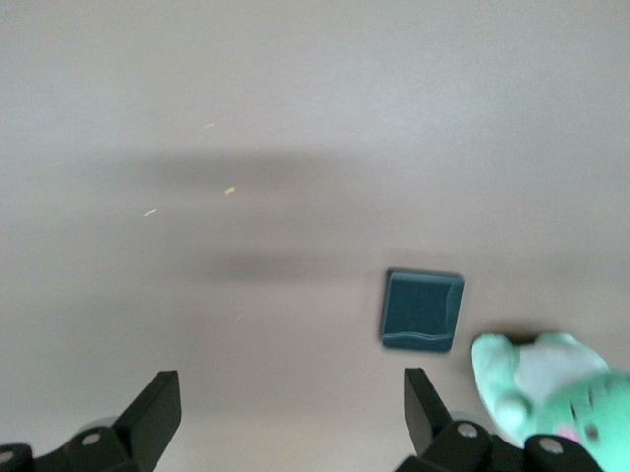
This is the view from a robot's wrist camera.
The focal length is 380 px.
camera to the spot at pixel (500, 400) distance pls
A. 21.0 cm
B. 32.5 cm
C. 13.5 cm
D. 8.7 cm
B
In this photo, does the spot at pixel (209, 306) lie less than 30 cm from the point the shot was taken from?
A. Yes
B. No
B
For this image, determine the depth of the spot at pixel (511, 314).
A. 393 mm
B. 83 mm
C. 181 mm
A
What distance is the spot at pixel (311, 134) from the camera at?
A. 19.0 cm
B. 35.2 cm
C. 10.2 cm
B
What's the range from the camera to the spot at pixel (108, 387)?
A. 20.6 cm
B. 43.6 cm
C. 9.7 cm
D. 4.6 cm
B
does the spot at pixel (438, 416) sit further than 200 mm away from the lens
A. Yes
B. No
B
